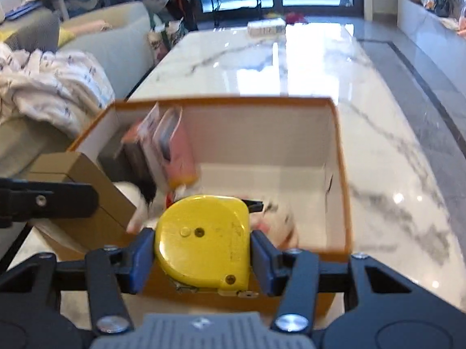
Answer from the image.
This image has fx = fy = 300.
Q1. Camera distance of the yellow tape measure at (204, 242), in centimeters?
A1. 11.5 cm

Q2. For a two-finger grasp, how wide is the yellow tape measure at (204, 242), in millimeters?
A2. 37 mm

